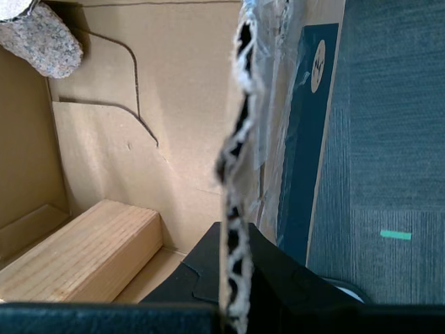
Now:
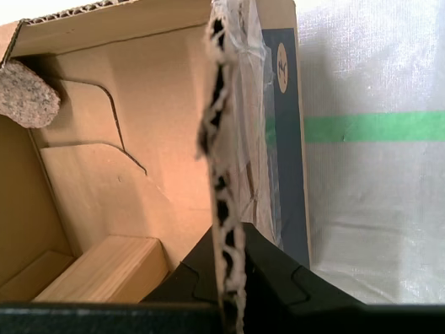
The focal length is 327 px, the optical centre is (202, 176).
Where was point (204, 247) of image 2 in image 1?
on the gripper
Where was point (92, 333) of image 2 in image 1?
on the gripper
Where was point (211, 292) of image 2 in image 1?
on the gripper
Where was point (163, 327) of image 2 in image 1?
on the gripper
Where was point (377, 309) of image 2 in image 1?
on the gripper
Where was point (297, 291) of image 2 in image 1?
on the gripper
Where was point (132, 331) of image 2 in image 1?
on the gripper
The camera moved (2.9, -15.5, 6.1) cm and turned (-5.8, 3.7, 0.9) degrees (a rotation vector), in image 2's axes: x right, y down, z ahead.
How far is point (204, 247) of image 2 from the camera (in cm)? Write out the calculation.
Match in image 1: it moves with the camera, so can't triangulate
Estimated depth ≈ 8.3 cm
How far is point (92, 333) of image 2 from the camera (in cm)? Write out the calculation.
Match in image 1: it moves with the camera, so can't triangulate
Estimated depth ≈ 3.5 cm
